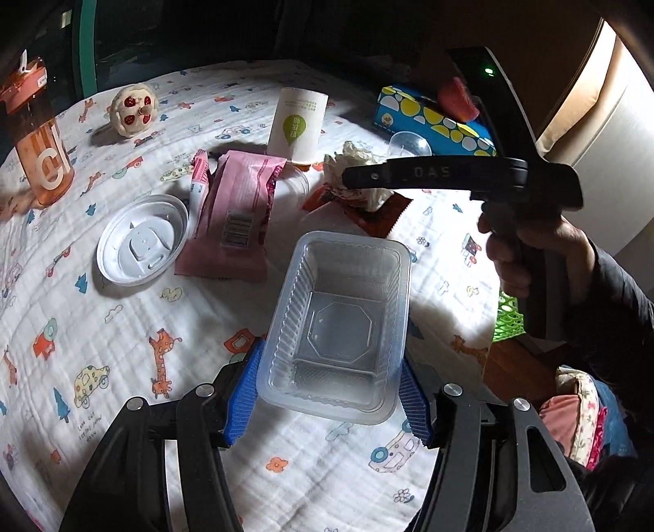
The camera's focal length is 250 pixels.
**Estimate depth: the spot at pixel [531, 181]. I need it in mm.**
approx. 97 mm

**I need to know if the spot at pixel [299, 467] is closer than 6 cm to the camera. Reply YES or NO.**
NO

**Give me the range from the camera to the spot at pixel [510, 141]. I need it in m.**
approx. 0.098 m

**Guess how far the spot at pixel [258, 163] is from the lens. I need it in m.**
approx. 0.202 m

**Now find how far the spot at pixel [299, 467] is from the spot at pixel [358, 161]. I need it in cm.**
approx. 23.8 cm

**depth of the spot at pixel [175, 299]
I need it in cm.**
approx. 17.1 cm

